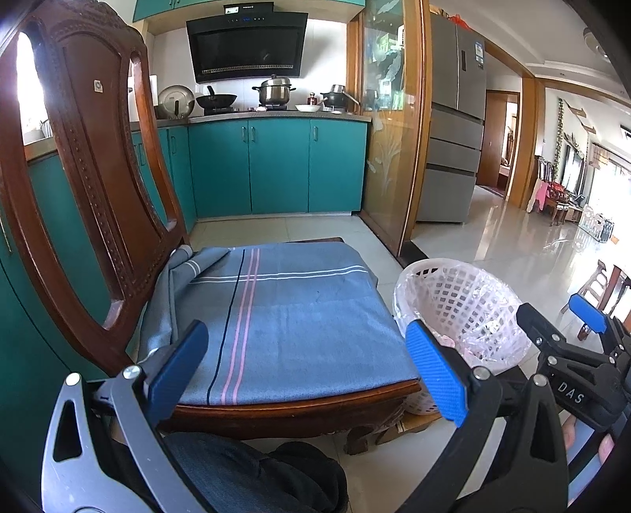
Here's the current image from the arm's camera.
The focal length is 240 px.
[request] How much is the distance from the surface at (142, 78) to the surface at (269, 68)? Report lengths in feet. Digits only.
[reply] 5.6
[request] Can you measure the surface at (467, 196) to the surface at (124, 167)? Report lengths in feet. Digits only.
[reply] 7.5
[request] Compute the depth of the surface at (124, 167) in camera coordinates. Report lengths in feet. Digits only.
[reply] 1.0
